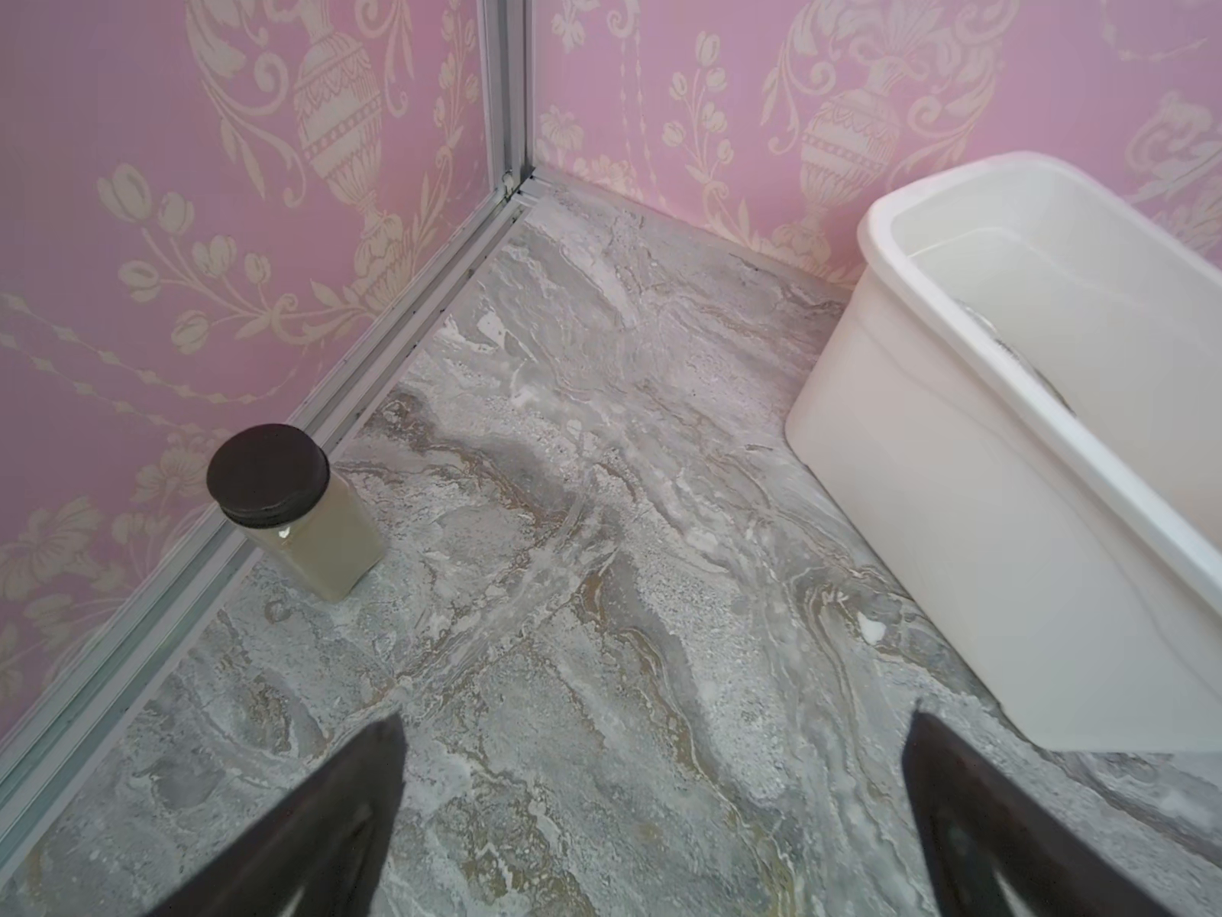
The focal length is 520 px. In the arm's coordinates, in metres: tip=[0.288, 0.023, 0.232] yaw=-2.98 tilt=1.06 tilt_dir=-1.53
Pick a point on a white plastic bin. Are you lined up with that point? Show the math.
White plastic bin: pixel (1141, 549)
Where the gripper would land, going straight down: (561, 789)
Offset right in the image ≈ 0.233 m
Offset up in the image ≈ 0.078 m
Image right, in the arm's axes = (cos(yaw), sin(yaw)) = (cos(-2.98), sin(-2.98)) = (-0.987, -0.161)
Image up, in the arm's axes = (-sin(yaw), cos(yaw)) = (0.161, -0.987)
Move = offset right × image right + offset up × image up = 0.233 × (-0.987, -0.161) + 0.078 × (0.161, -0.987) = (-0.217, -0.114) m
Goal = tip + move = (0.288, 0.023) + (-0.217, -0.114) = (0.071, -0.091) m
Distance to move = √((-0.217)² + (-0.114)²) = 0.245 m
Lined up (within 0.02 m)? 0.245 ≥ 0.02, so no
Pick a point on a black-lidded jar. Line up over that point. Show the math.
Black-lidded jar: pixel (286, 498)
Where the gripper would land, going straight down: (561, 789)
Offset right in the image ≈ -0.133 m
Offset up in the image ≈ 0.098 m
Image right, in the arm's axes = (cos(yaw), sin(yaw)) = (cos(-2.98), sin(-2.98)) = (-0.987, -0.161)
Image up, in the arm's axes = (-sin(yaw), cos(yaw)) = (0.161, -0.987)
Move = offset right × image right + offset up × image up = -0.133 × (-0.987, -0.161) + 0.098 × (0.161, -0.987) = (0.147, -0.075) m
Goal = tip + move = (0.288, 0.023) + (0.147, -0.075) = (0.435, -0.052) m
Distance to move = √(0.147² + (-0.075)²) = 0.165 m
Lined up to begin with (within 0.02 m)? 0.165 ≥ 0.02, so no
